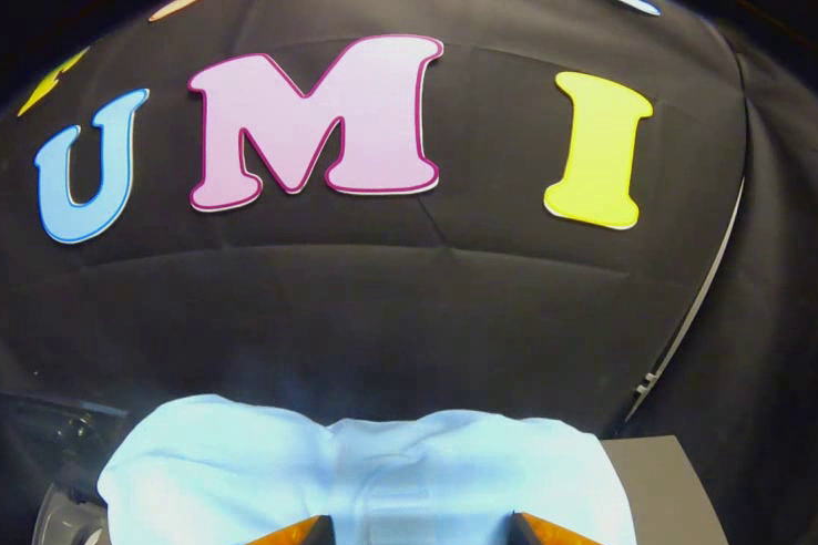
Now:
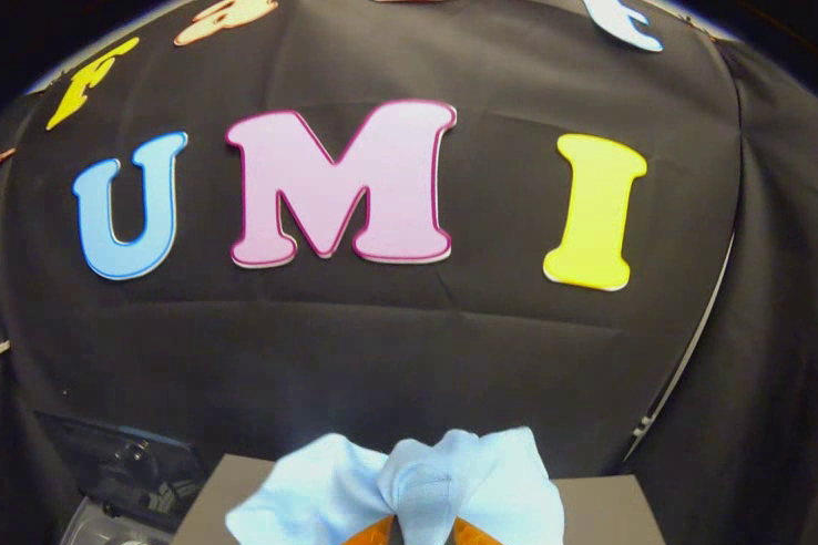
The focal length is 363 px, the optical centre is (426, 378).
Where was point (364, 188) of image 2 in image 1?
[338, 119]
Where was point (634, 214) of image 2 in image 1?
[641, 154]
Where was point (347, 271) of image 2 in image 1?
[319, 208]
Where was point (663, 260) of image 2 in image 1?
[672, 206]
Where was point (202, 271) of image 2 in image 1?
[160, 222]
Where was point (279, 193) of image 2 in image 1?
[243, 131]
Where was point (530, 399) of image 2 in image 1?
[530, 347]
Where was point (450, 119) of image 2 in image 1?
[436, 50]
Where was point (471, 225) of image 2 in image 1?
[461, 157]
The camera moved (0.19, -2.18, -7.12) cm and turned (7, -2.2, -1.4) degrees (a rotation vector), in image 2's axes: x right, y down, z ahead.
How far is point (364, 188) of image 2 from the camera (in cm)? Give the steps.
Match in image 1: (338, 119)
Lens distortion: too large to triangulate
Depth by eye ≈ 44.9 cm
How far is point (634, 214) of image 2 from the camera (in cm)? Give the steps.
Match in image 1: (641, 154)
Lens distortion: too large to triangulate
Depth by eye ≈ 44.9 cm
